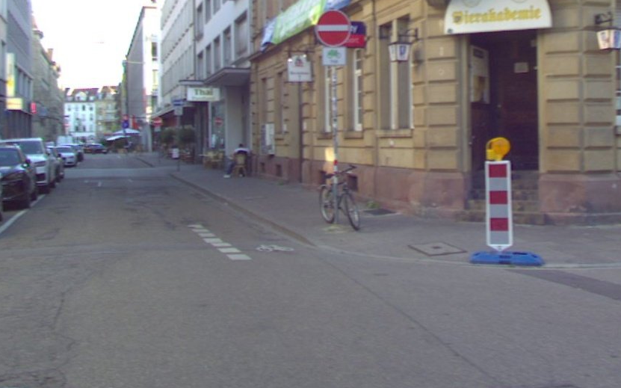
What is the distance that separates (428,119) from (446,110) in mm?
375

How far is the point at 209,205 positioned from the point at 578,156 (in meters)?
10.7

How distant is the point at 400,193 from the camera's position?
46.9 feet

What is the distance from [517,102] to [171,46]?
49.4 m

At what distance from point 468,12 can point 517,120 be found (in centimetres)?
263

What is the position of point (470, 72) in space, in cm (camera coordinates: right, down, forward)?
(285, -207, 1297)

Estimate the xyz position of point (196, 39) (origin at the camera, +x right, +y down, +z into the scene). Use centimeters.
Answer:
(-660, -881, 4338)

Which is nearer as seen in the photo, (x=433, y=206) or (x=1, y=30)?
(x=433, y=206)

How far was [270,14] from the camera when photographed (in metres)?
25.4

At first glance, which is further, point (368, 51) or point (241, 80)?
point (241, 80)

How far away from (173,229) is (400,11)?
230 inches

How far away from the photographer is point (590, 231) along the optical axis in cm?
1147

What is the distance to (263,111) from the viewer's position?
27552 mm

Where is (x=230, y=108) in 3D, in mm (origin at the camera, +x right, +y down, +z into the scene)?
(-3705, -3904, 34997)

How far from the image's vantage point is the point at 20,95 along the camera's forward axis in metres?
64.7

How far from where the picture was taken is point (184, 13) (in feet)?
166

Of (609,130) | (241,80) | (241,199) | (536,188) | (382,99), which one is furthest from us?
(241,80)

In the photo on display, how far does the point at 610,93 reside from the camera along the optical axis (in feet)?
38.7

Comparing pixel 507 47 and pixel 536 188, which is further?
pixel 507 47

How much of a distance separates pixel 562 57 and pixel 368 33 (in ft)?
15.8

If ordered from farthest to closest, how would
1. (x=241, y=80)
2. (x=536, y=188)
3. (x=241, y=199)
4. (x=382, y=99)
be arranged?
(x=241, y=80) → (x=241, y=199) → (x=382, y=99) → (x=536, y=188)

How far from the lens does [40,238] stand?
40.2 ft

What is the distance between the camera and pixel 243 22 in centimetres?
3105
